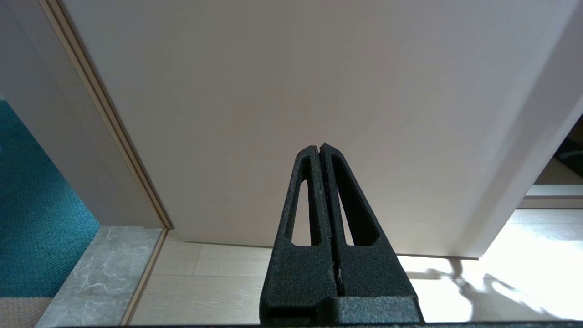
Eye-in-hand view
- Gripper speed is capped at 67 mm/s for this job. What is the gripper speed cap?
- 67 mm/s.
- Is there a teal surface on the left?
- Yes, a teal surface is visible at the left edge.
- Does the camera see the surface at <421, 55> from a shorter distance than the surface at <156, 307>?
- Yep.
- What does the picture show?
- A black two-fingered gripper points toward a plain pale upright panel above a light floor, with a teal carpet-like surface at the left and bright light at the lower right.
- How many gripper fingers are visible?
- Two fingers.
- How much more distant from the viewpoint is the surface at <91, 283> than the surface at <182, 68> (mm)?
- 301 millimetres.
